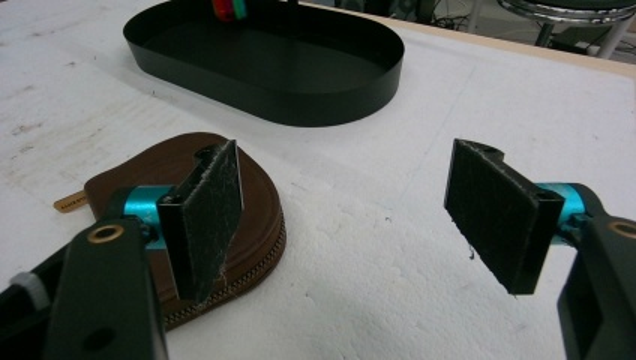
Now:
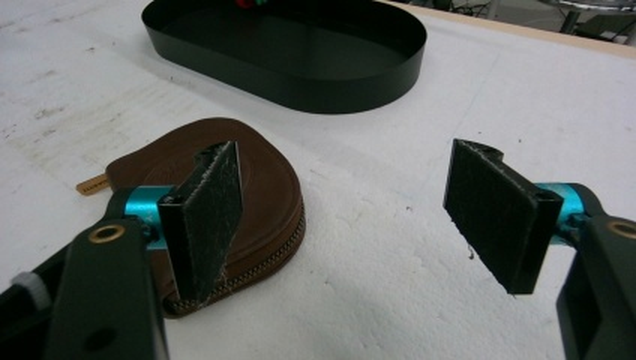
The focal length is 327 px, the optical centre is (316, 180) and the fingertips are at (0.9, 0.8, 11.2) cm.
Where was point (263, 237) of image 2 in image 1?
[242, 252]
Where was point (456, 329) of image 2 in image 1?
[434, 337]
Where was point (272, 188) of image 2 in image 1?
[253, 200]
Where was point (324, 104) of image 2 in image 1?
[306, 117]
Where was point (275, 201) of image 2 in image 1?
[255, 214]
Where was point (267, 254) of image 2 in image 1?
[247, 268]
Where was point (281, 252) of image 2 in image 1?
[260, 266]
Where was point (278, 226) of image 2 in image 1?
[258, 239]
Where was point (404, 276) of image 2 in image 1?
[383, 287]
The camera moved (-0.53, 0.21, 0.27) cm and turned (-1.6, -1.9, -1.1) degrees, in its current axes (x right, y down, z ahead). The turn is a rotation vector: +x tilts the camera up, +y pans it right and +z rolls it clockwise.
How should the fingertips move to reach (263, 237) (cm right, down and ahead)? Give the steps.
In image 1: (242, 252)
Lens distortion: small
With the camera's turn undone = (242, 252) rotated by (1.6, 1.9, 1.1) degrees = (252, 241)
Shift in x = 252 - 263 = -11 px
Pixels from centre = 252 - 316 = -64 px
Depth = (focal length * move right - pixels from centre * move ahead) / shift = (327 * (-0.53) - (-64) * 0.27) / (-11) = (-173.31 - (-17.28)) / (-11) = -156.03 / (-11) = 14.2 cm
Right of the camera = (x - centre x) * depth / focal length = (263 - 316) * 14.2 / 327 = -2.3 cm
Down from the camera = (y - centre y) * depth / focal length = (237 - 180) * 14.2 / 327 = 2.5 cm
Offset = (right, down, depth) - fingertips = (-2.3, 2.5, 14.2) - (0.9, 0.8, 11.2) = (-3.2, 1.7, 3.0) cm
Between the fingers? no
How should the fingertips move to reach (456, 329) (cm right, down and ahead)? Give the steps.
In image 1: (434, 337)
Lens distortion: small
With the camera's turn undone = (434, 337) rotated by (1.6, 1.9, 1.1) degrees = (442, 330)
Shift in x = 442 - 456 = -14 px
Pixels from centre = 442 - 316 = 126 px
Depth = (focal length * move right - pixels from centre * move ahead) / shift = (327 * (-0.53) - 126 * 0.27) / (-14) = (-173.31 - 34.02) / (-14) = -207.33 / (-14) = 14.8 cm
Right of the camera = (x - centre x) * depth / focal length = (456 - 316) * 14.8 / 327 = 6.3 cm
Down from the camera = (y - centre y) * depth / focal length = (329 - 180) * 14.8 / 327 = 6.7 cm
Offset = (right, down, depth) - fingertips = (6.3, 6.7, 14.8) - (0.9, 0.8, 11.2) = (5.4, 5.9, 3.6) cm
Between the fingers? no
